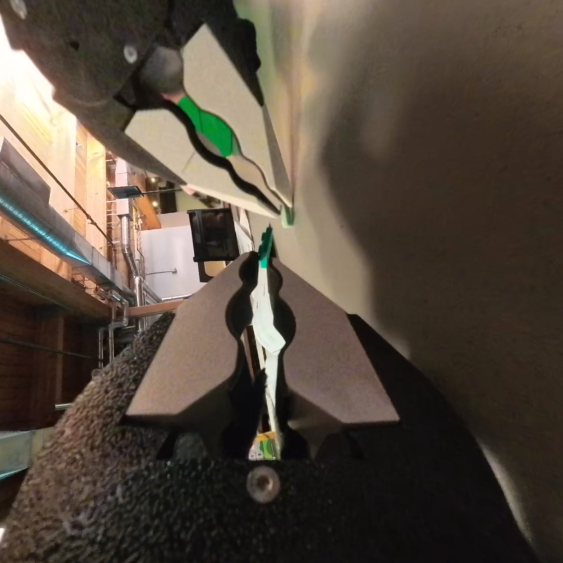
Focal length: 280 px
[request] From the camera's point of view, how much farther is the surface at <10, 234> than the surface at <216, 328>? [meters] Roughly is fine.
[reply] 2.92
